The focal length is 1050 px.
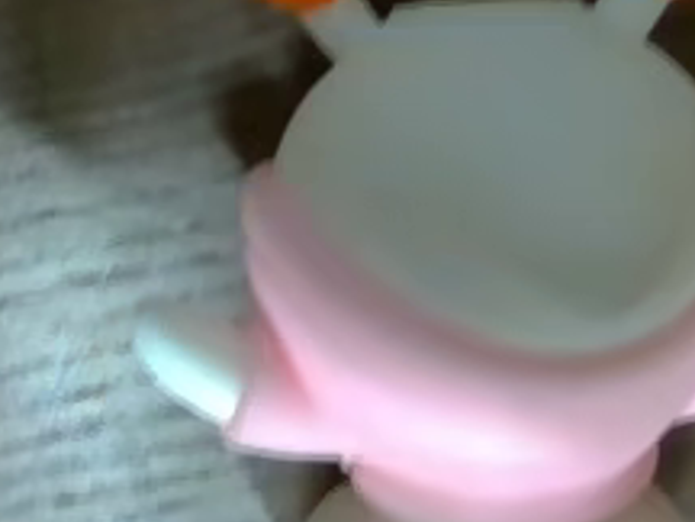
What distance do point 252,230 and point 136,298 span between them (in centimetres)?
4.0

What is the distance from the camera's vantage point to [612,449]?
10.0 centimetres

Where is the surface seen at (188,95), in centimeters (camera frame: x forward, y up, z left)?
(13.0, 2.1, 2.0)

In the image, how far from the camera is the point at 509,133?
96 millimetres

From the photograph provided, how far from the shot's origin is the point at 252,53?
5.02 inches

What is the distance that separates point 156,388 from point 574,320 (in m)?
0.07

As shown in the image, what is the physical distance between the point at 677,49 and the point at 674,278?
0.05 metres

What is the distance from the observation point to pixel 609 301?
0.303 ft

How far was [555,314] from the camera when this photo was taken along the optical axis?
0.302ft

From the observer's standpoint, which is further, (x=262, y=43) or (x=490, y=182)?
(x=262, y=43)

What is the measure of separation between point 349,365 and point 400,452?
11 millimetres

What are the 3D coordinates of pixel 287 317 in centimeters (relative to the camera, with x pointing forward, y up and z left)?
(10.3, -0.5, 0.6)

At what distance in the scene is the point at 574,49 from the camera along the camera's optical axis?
0.10m

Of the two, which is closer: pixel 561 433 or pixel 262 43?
pixel 561 433

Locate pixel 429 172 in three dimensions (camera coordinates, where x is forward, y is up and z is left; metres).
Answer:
(0.096, 0.008, -0.008)

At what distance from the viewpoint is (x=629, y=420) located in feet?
0.32

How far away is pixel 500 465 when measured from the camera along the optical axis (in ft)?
0.33

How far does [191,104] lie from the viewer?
5.12 inches

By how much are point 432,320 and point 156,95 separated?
5.4 cm
